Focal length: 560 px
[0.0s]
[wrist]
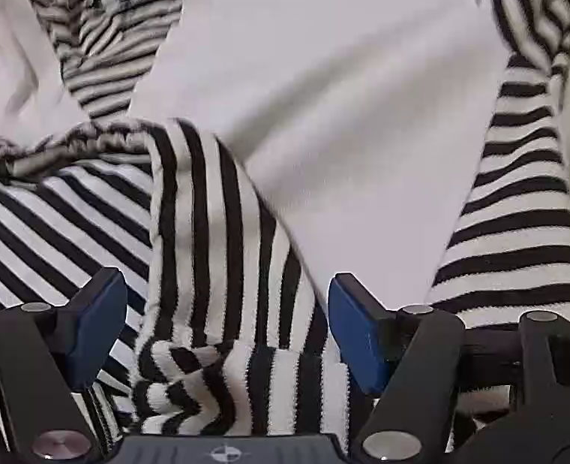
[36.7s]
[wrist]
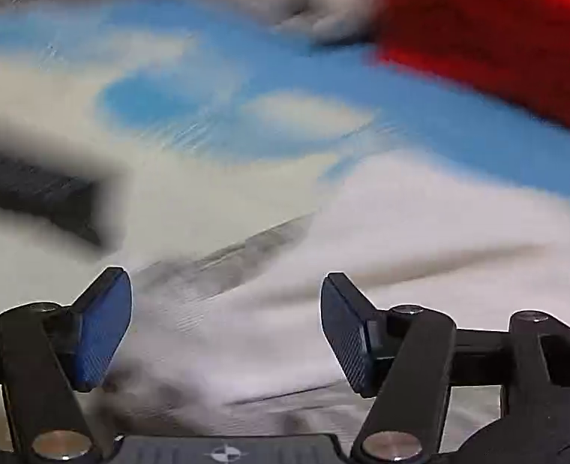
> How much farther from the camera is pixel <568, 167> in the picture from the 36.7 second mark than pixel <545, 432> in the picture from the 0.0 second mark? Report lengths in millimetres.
648 mm
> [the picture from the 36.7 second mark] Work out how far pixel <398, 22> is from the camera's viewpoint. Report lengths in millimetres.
904 mm
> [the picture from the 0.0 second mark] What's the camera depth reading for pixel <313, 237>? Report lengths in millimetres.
251 mm
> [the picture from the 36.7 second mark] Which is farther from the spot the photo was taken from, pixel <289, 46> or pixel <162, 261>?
pixel <289, 46>
